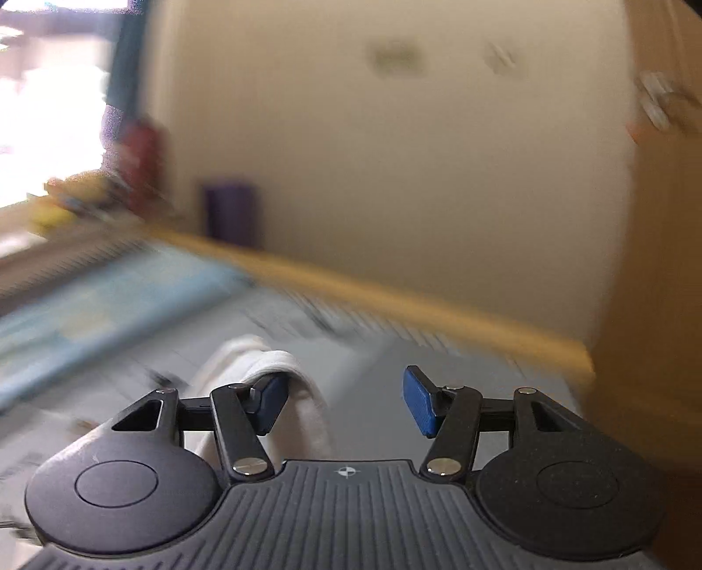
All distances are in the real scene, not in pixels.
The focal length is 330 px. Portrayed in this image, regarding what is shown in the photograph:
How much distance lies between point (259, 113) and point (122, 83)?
1.002 m

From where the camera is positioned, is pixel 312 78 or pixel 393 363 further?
pixel 312 78

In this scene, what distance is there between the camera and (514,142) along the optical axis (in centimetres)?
75.1

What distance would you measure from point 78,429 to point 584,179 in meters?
1.216

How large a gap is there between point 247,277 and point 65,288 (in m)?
0.624

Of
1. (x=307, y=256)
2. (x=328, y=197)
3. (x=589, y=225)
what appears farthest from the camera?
(x=307, y=256)

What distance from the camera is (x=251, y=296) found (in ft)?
2.530

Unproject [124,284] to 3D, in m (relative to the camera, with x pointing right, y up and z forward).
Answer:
(-0.580, 0.030, 0.714)

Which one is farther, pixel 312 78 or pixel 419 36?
pixel 312 78

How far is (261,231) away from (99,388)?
98.4 cm

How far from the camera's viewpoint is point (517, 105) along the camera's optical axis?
70.4 centimetres

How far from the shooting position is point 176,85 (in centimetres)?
103.0

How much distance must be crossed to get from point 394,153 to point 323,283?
0.488 metres

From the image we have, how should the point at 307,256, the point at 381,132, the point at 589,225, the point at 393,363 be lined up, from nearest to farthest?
1. the point at 393,363
2. the point at 589,225
3. the point at 381,132
4. the point at 307,256

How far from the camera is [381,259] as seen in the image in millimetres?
1088

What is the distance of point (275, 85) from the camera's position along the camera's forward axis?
1.012m

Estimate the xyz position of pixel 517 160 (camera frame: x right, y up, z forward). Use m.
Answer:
(0.468, 0.373, 0.767)

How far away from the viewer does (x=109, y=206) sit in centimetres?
107.5

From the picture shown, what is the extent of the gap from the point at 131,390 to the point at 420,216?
0.882 meters

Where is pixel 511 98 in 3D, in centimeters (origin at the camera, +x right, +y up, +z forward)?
(45.0, 54.2, 70.2)

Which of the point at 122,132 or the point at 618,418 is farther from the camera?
the point at 122,132

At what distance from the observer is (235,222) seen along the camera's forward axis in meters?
1.206

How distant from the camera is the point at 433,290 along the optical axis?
1040 mm
